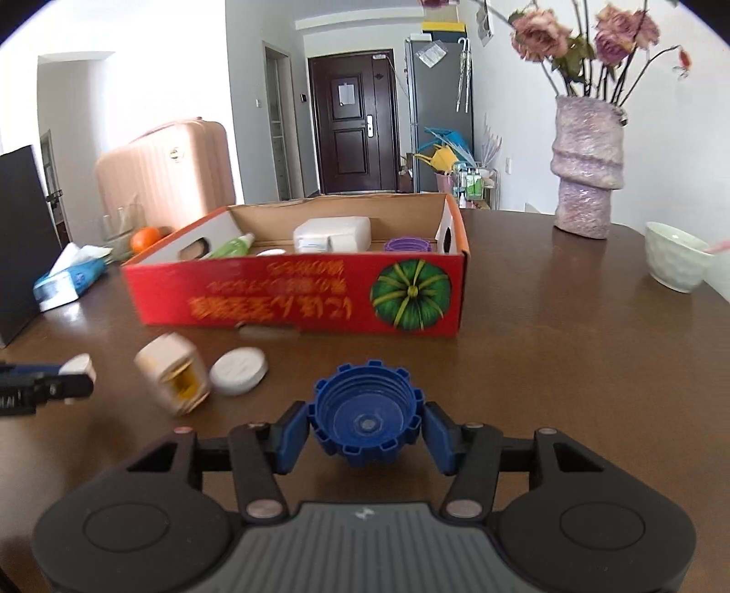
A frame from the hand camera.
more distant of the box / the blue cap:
box
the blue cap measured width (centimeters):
4.4
